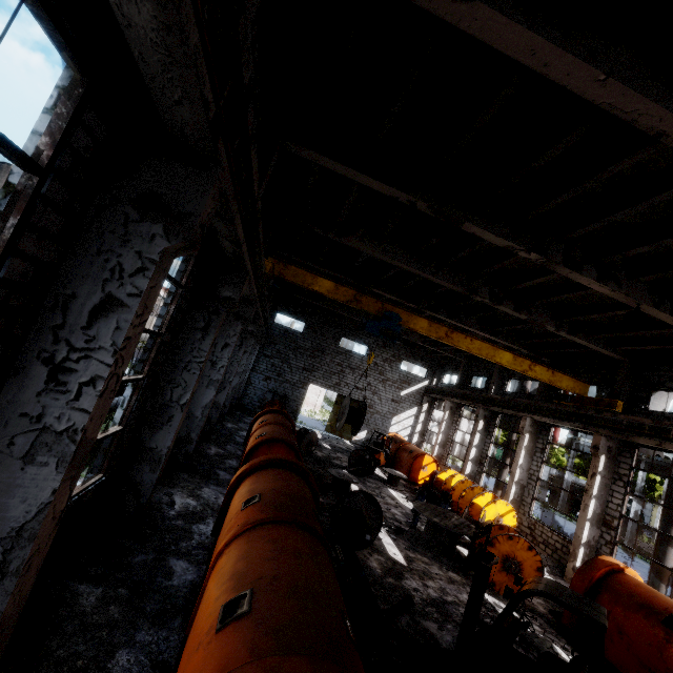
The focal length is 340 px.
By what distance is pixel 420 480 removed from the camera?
23.2 meters

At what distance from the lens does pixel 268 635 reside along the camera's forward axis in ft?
11.0

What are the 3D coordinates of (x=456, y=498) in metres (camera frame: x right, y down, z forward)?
(6.52, 8.80, 18.22)

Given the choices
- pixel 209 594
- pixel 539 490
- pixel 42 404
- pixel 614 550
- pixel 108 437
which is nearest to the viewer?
pixel 42 404

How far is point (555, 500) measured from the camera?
39.0 metres

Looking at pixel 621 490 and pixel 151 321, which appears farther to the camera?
pixel 151 321

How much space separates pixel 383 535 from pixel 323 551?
8.14 meters

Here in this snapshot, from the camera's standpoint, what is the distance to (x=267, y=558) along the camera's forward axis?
4.65 m

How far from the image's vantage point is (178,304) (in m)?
7.23

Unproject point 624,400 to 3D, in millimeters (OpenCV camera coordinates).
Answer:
(13094, 2896, 15320)

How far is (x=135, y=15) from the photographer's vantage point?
2.21 metres

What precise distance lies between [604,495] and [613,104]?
1609cm

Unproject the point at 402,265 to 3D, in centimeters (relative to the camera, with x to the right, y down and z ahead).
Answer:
(272, -293, 1391)

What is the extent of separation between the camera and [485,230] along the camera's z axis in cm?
957

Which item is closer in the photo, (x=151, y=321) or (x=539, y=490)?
(x=539, y=490)

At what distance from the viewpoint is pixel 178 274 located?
23.9 ft

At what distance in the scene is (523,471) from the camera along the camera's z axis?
1908 cm

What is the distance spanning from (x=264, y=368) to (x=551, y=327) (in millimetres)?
22346

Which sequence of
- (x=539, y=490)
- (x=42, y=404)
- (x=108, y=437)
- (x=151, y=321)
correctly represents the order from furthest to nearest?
1. (x=151, y=321)
2. (x=539, y=490)
3. (x=108, y=437)
4. (x=42, y=404)

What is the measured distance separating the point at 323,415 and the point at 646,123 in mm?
44912

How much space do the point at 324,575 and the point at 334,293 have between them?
11192 millimetres

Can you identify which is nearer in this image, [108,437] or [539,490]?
[108,437]

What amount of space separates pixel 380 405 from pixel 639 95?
28.8 metres
